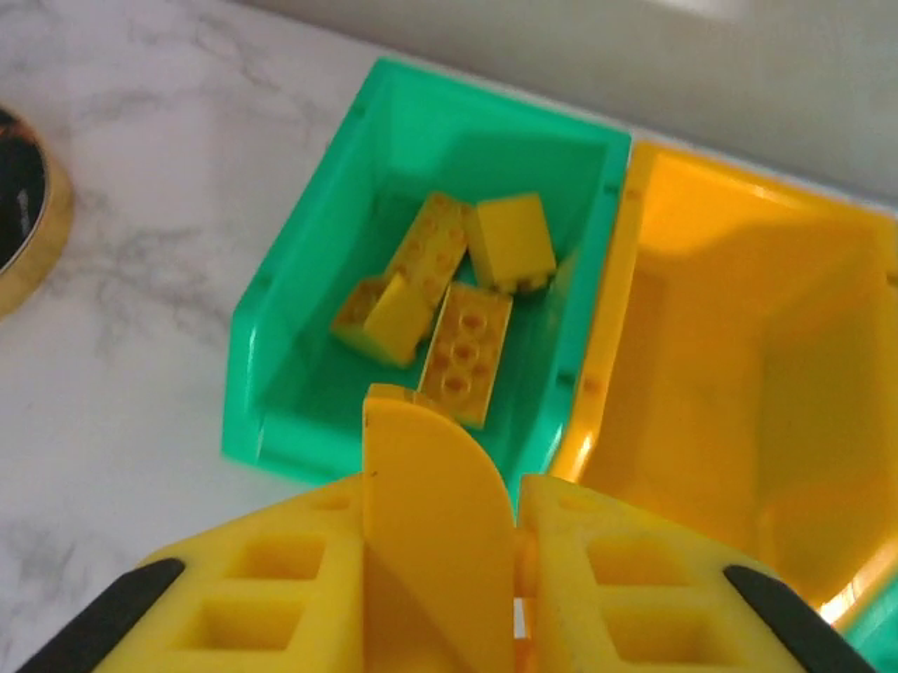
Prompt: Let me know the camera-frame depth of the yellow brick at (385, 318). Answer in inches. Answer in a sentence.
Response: The range from the camera to the yellow brick at (385, 318) is 9.8 inches.

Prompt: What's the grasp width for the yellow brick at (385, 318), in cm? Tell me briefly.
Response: The width of the yellow brick at (385, 318) is 4.1 centimetres.

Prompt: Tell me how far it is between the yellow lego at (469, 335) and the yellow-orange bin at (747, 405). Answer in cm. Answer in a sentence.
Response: The yellow-orange bin at (747, 405) lies at a distance from the yellow lego at (469, 335) of about 14.9 centimetres.

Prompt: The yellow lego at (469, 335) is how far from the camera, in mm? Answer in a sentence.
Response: The distance between the lens and the yellow lego at (469, 335) is 247 millimetres.

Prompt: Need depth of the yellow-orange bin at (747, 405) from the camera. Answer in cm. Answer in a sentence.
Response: The camera is separated from the yellow-orange bin at (747, 405) by 27.6 centimetres.

